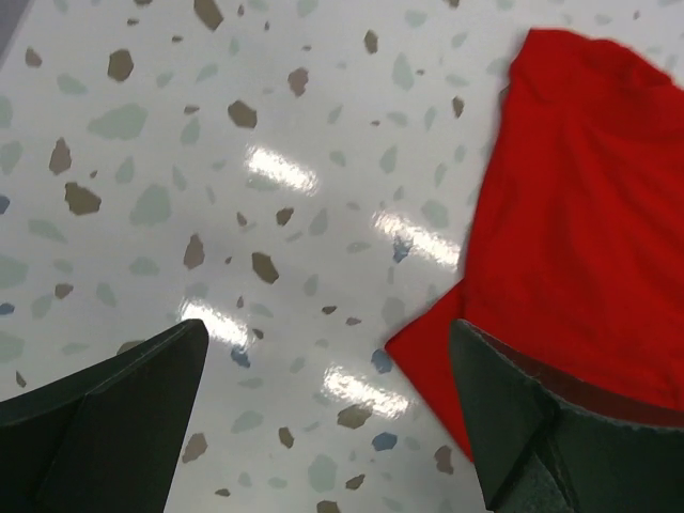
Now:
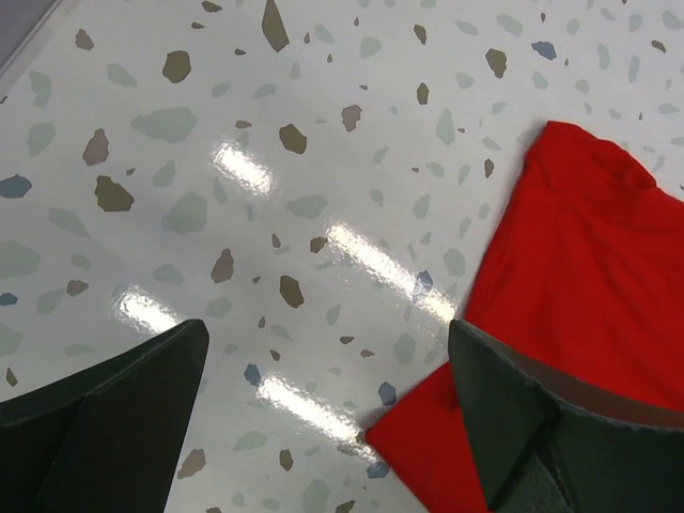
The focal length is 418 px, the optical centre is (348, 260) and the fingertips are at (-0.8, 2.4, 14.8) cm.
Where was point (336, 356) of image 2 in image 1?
[320, 328]
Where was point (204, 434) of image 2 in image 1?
[202, 418]
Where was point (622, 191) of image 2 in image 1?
[627, 94]
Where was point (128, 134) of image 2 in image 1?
[86, 138]
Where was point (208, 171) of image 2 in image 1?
[165, 161]
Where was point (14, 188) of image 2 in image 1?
out of view
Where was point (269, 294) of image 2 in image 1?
[243, 273]
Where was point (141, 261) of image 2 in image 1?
[117, 257]
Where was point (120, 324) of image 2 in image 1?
[107, 320]
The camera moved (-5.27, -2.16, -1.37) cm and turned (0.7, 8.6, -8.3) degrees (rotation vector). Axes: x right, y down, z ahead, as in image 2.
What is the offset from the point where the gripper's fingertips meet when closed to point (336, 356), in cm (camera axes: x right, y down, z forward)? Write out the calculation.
In image 1: (320, 328)
Lens distortion: small
Corrected for the turn = (320, 328) rotated by (-0.7, -8.6, 8.3) degrees = (246, 325)
Shift in x = 246 - 336 = -90 px
Pixels from centre = 246 - 348 = -102 px
Depth = (focal length * move right - pixels from centre * move ahead) / shift = (418 * (-5.27) - (-102) * (-1.37)) / (-90) = (-2202.86 - 139.74) / (-90) = -2342.6 / (-90) = 26.0 cm
Right of the camera = (x - centre x) * depth / focal length = (336 - 348) * 26.0 / 418 = -0.7 cm
Down from the camera = (y - centre y) * depth / focal length = (356 - 260) * 26.0 / 418 = 6.0 cm
Offset = (right, down, depth) - fingertips = (-0.7, 6.0, 26.0) - (-0.8, 2.4, 14.8) = (0.1, 3.6, 11.2) cm
Between the fingers? no
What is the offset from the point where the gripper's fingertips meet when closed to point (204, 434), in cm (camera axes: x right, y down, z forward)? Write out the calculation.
In image 1: (202, 418)
Lens distortion: small
Corrected for the turn = (202, 418) rotated by (-0.7, -8.6, 8.3) degrees = (102, 406)
Shift in x = 102 - 204 = -102 px
Pixels from centre = 102 - 348 = -246 px
Depth = (focal length * move right - pixels from centre * move ahead) / shift = (418 * (-5.27) - (-246) * (-1.37)) / (-102) = (-2202.86 - 337.02) / (-102) = -2539.88 / (-102) = 24.9 cm
Right of the camera ≈ -8.7 cm
Down from the camera ≈ 10.5 cm
Offset = (right, down, depth) - fingertips = (-8.7, 10.5, 24.9) - (-0.8, 2.4, 14.8) = (-7.9, 8.1, 10.1) cm
Between the fingers? no
